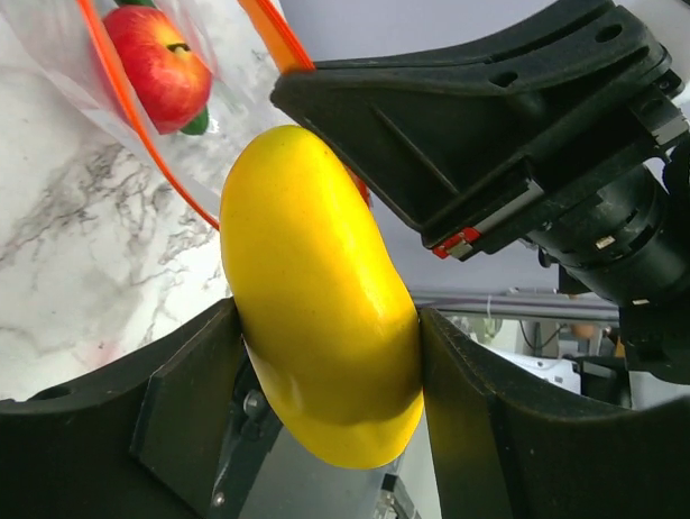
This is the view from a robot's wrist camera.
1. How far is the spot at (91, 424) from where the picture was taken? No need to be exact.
61 mm from the camera.
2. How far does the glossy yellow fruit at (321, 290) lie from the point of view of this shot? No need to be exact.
Approximately 124 mm.
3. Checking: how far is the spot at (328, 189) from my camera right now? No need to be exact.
Close to 126 mm.
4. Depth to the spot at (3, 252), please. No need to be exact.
The depth is 269 mm.
